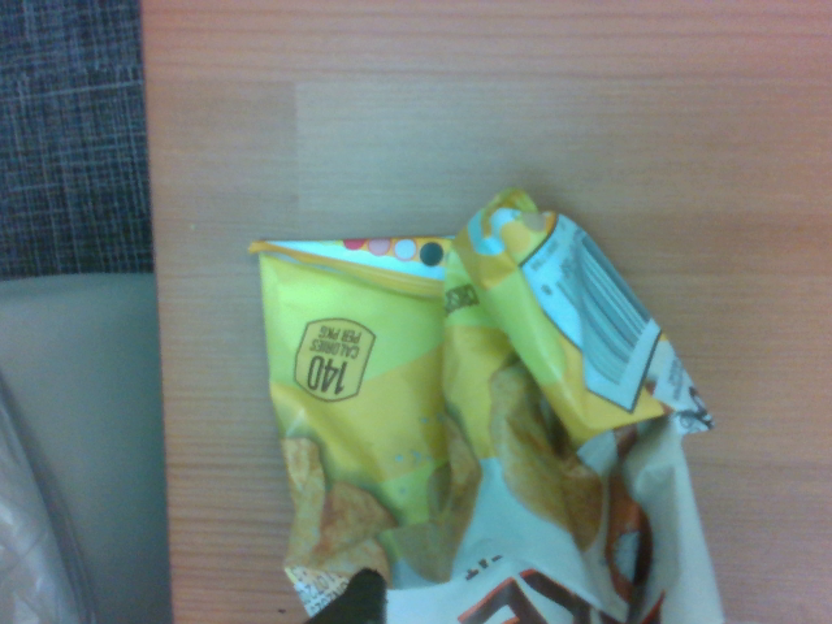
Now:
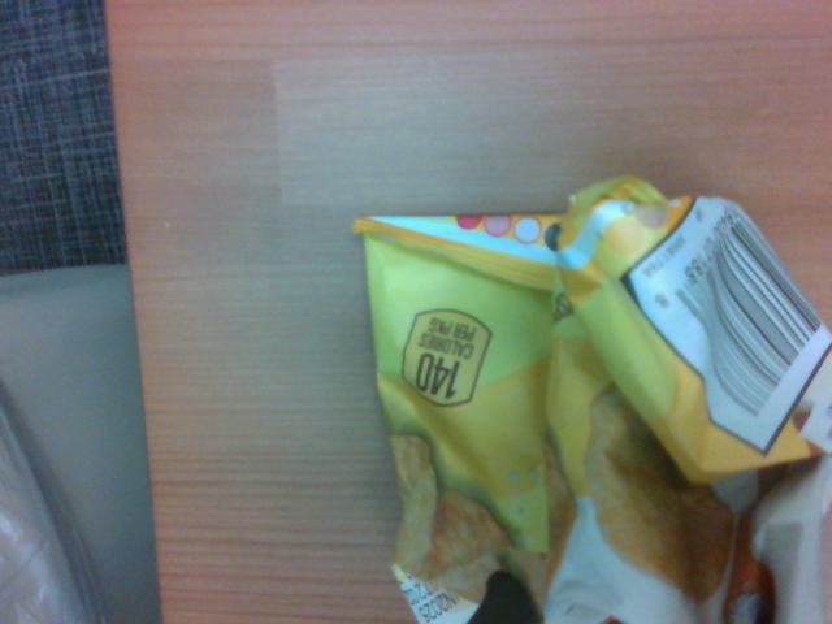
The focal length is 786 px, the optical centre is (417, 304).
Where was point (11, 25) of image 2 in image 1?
[16, 40]
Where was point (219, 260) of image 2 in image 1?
[238, 260]
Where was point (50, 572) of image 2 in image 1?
[45, 567]
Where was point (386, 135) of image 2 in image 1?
[395, 151]
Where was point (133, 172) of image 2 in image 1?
[163, 178]
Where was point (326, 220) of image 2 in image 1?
[338, 226]
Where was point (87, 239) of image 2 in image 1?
[83, 248]
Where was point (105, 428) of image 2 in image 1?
[101, 430]
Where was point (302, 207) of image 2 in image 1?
[316, 213]
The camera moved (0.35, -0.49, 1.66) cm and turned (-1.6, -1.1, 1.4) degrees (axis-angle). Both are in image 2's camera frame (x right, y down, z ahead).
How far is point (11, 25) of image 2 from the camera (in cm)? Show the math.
Same point in image 1: (16, 40)
Lens distortion: small
Without the rotation = (16, 40) rotated by (1.6, 1.1, -1.4) degrees = (25, 28)
Parallax in x = 25 - 11 = 14 px
Pixels from centre = 25 - 417 = -392 px
Depth = (focal length × move right - pixels from centre × move ahead) / parallax = (786 × 0.35 - (-392) × 1.66) / 14 = (275.1 - (-650.72)) / 14 = 925.82 / 14 = 66.1 cm
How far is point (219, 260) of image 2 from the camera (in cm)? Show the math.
Same point in image 1: (238, 260)
Lens distortion: small
Without the rotation = (238, 260) rotated by (1.6, 1.1, -1.4) degrees = (252, 242)
Parallax in x = 252 - 219 = 33 px
Pixels from centre = 252 - 417 = -165 px
Depth = (focal length × move right - pixels from centre × move ahead) / parallax = (786 × 0.35 - (-165) × 1.66) / 33 = (275.1 - (-273.9)) / 33 = 549 / 33 = 16.6 cm
